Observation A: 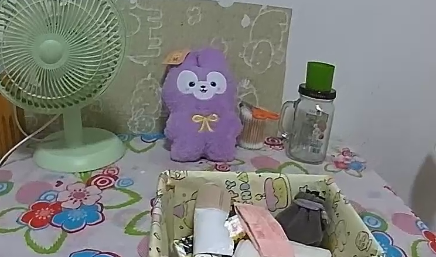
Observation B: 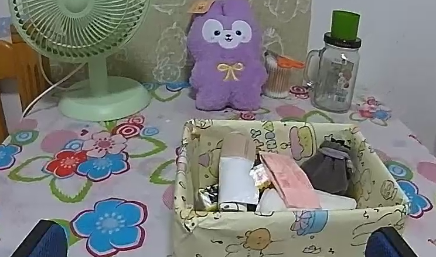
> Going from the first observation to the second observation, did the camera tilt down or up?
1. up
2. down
2
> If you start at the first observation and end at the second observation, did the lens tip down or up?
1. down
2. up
1
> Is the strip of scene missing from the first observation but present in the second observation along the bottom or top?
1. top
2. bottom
2
